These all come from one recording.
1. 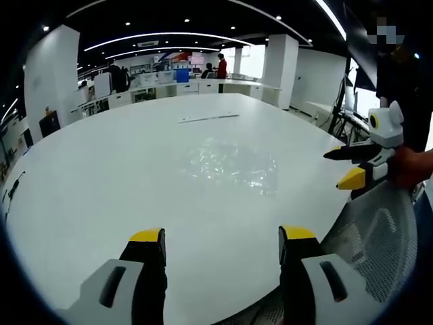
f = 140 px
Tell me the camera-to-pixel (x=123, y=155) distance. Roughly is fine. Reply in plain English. Around 341 millimetres.
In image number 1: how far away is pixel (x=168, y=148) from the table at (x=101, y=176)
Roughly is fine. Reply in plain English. They're about 203 millimetres apart.
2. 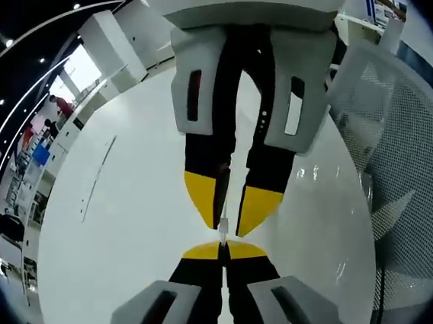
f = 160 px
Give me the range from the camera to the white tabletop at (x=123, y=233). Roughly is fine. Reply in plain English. It's roughly 233 millimetres from the lens.
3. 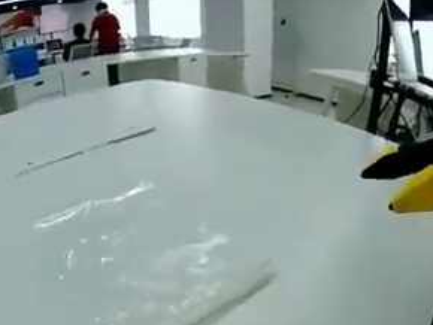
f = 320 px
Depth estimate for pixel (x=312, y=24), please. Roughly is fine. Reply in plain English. I'd say 4207 millimetres.
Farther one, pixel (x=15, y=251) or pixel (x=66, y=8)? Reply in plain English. pixel (x=66, y=8)
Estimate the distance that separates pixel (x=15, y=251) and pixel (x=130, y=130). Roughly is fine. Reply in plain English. Around 406 millimetres, point to point.
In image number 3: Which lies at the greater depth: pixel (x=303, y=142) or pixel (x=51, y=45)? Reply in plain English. Pixel (x=51, y=45) sits farther back.
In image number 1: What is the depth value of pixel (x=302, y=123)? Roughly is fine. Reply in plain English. Close to 692 millimetres.
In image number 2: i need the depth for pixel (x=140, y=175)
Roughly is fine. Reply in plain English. Maybe 301 millimetres.
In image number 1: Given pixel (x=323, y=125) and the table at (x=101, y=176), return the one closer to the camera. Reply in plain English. The nearer one is the table at (x=101, y=176).
